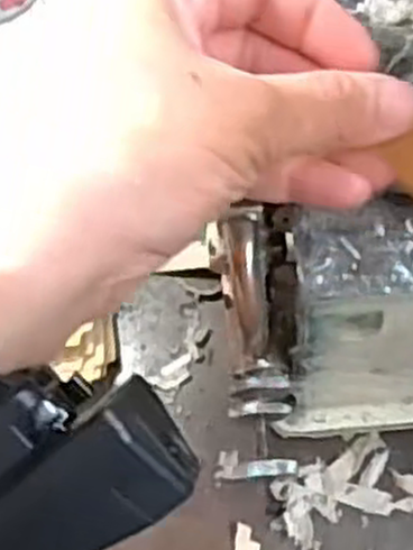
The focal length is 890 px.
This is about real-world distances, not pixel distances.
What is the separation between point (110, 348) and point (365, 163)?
0.167 metres

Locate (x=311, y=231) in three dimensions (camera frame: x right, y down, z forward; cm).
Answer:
(3.1, -1.3, 26.1)

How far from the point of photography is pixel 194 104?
0.192m

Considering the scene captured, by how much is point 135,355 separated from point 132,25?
0.705 ft

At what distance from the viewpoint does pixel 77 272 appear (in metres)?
0.183

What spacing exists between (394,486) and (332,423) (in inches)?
1.50

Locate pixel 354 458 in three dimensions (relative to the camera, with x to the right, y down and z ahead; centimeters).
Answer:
(6.1, 7.5, 36.3)

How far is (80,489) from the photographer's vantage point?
204 mm

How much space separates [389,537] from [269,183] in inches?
7.12

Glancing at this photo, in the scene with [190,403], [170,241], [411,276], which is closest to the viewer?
[170,241]

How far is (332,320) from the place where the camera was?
27.4 centimetres

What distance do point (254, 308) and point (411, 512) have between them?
0.136 m

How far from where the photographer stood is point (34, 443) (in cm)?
20.1

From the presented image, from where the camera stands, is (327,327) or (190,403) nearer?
(327,327)

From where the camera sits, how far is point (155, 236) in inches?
7.53

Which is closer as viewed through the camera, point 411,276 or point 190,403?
point 411,276

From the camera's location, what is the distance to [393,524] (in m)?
0.355

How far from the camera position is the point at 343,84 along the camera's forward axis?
22.1cm

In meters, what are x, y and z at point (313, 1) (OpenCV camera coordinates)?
(0.029, -0.074, 0.239)

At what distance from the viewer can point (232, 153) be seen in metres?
0.197

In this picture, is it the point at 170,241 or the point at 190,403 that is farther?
the point at 190,403

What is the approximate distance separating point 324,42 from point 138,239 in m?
0.090

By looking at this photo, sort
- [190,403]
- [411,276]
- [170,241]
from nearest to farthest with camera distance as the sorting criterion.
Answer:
1. [170,241]
2. [411,276]
3. [190,403]
